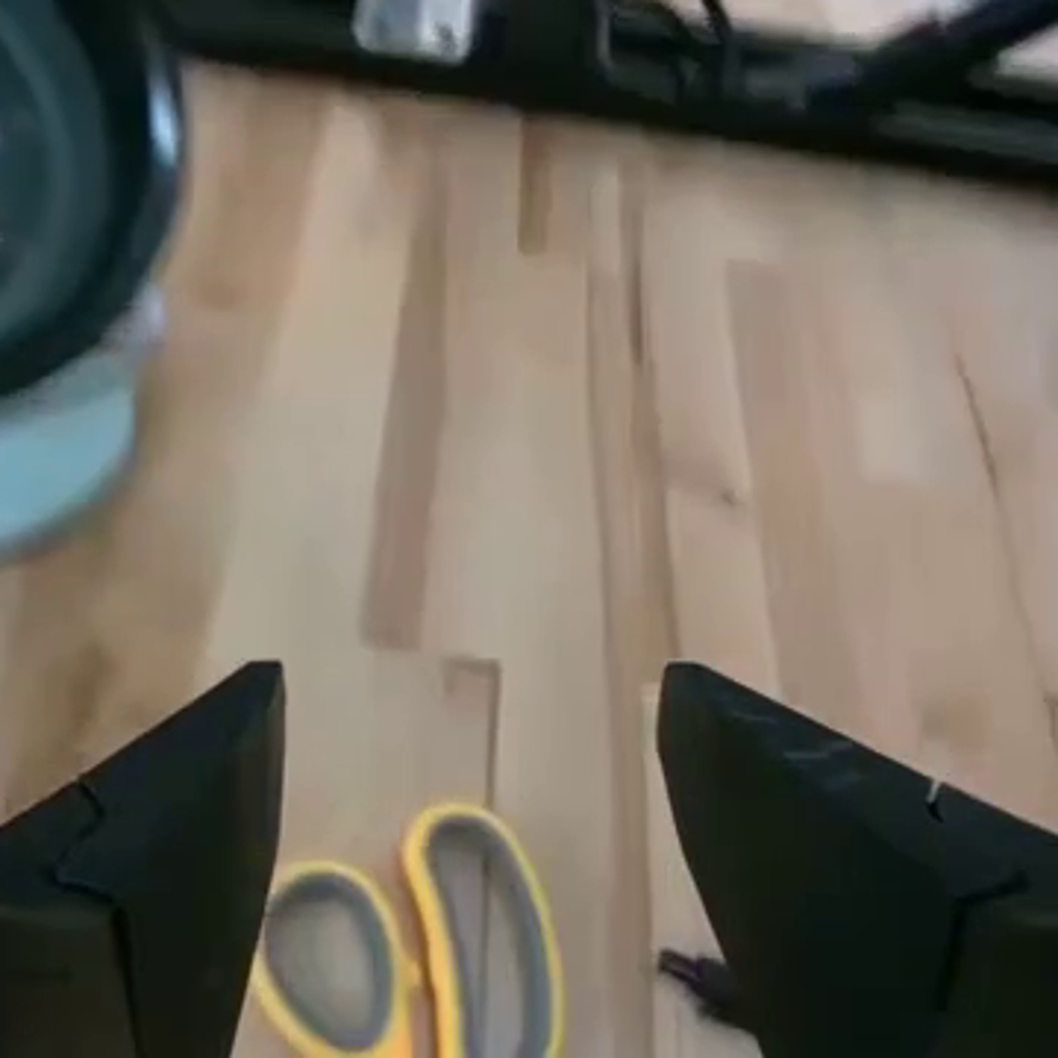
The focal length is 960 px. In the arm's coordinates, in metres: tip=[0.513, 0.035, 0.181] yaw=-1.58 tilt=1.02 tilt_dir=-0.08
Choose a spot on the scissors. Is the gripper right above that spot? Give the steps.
Scissors: at (456, 824)
Going straight down, the gripper lands at: (368, 1007)
Error right in the image: about 0.023 m
Error up in the image: about 0.044 m
Image right, in the arm's axes = (cos(yaw), sin(yaw)) = (cos(-1.58), sin(-1.58)) = (-0.009, -1.000)
Image up, in the arm's axes = (-sin(yaw), cos(yaw)) = (1.000, -0.009)
Move = error right * image right + error up * image up = 0.023 * (-0.009, -1.000) + 0.044 * (1.000, -0.009) = (0.044, -0.023) m
New position = tip + move = (0.513, 0.035) + (0.044, -0.023) = (0.557, 0.012) m
Distance to move = sqrt(0.044^2 + (-0.023)^2) = 0.050 m
Lined up (within 0.02 m)? 0.050 >= 0.02, so no
